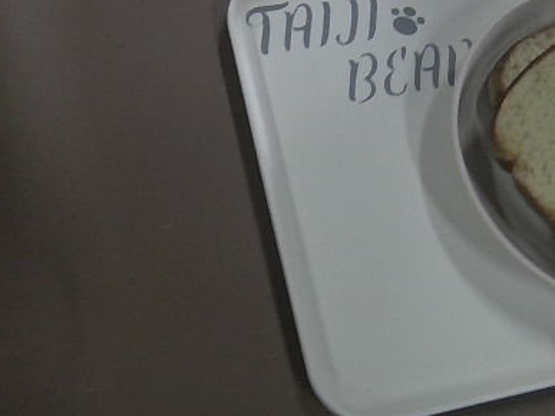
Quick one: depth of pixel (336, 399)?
34.3 cm

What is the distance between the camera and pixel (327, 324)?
35.5 cm

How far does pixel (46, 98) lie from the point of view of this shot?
37.6 cm

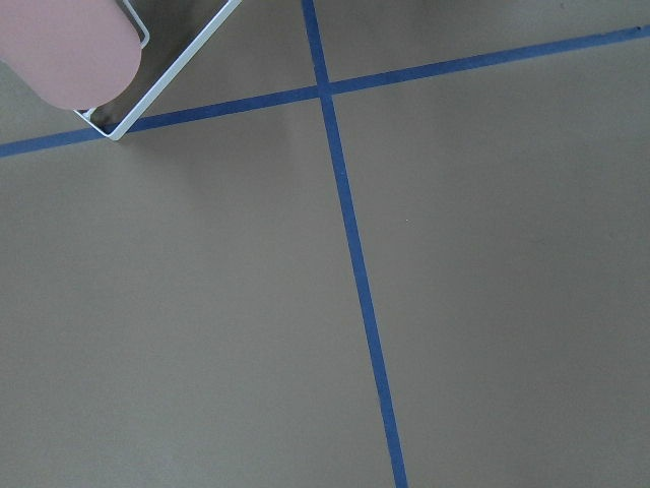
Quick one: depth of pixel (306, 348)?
37.8 cm

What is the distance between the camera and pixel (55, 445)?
37.1 cm

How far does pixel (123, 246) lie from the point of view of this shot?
37.3 cm

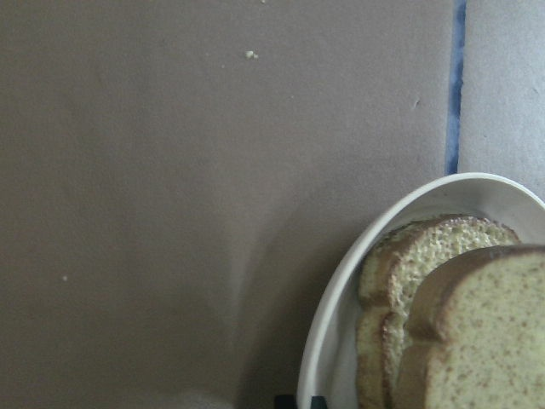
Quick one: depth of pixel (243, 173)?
16.0 cm

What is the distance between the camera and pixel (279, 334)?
16.7 cm

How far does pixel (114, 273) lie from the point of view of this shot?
13.7 cm

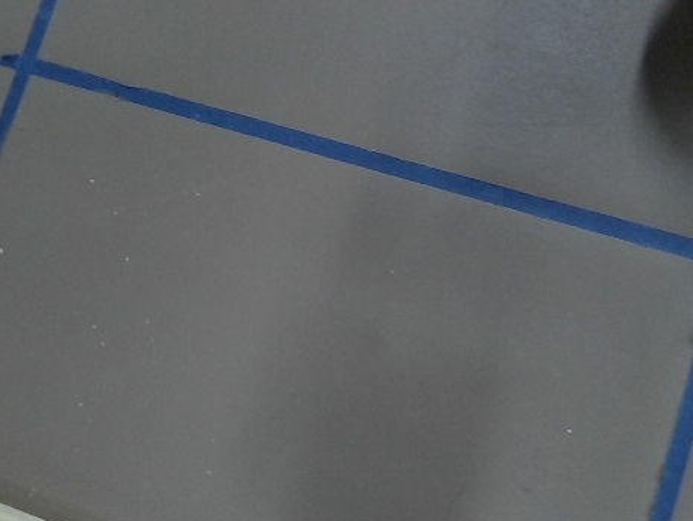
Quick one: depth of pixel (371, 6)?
39.1 cm

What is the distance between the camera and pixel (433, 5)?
38.6 cm

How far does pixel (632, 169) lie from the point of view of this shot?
35.6 cm

